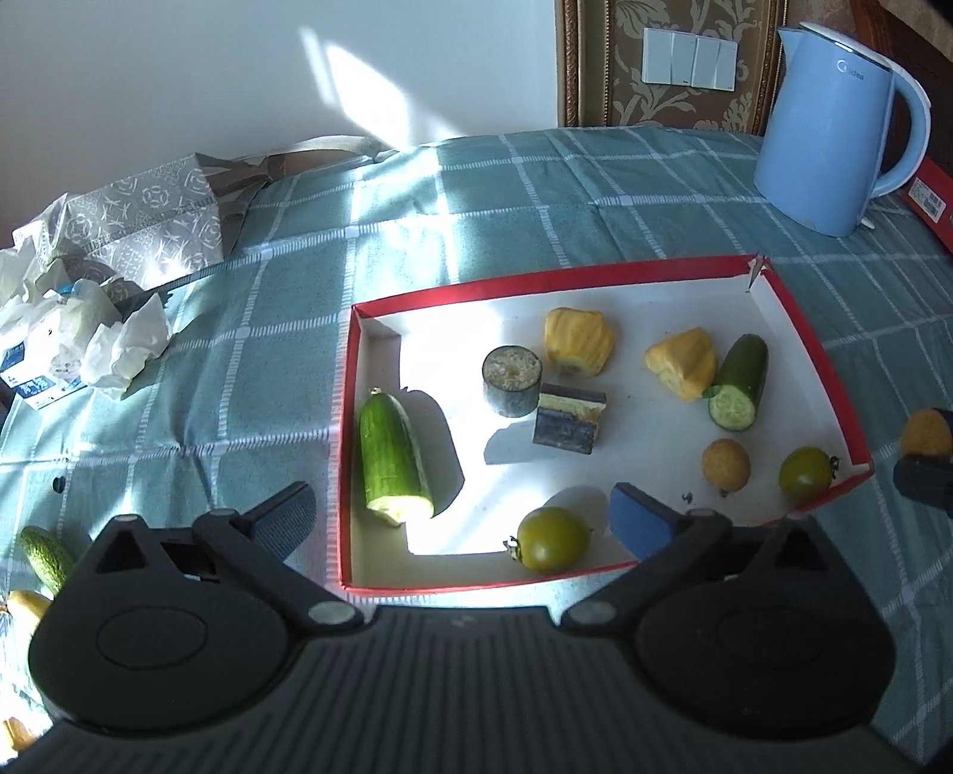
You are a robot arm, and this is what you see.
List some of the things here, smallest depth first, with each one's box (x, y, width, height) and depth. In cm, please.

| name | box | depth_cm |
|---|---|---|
| green tomato | [778, 447, 59, 58] | 19.1 |
| green tomato | [504, 507, 87, 67] | 19.2 |
| small brown round fruit | [702, 439, 49, 58] | 20.9 |
| green cucumber piece | [359, 389, 75, 137] | 21.2 |
| green cucumber piece | [703, 334, 66, 98] | 22.5 |
| yellow fruit piece | [644, 327, 74, 74] | 24.4 |
| white box with red rim | [329, 256, 544, 341] | 24.7 |
| yellow fruit piece | [544, 307, 71, 70] | 26.3 |
| crumpled white tissue | [79, 294, 92, 106] | 27.7 |
| gray patterned paper bag | [13, 154, 256, 147] | 36.0 |
| white light switch | [641, 27, 96, 64] | 46.2 |

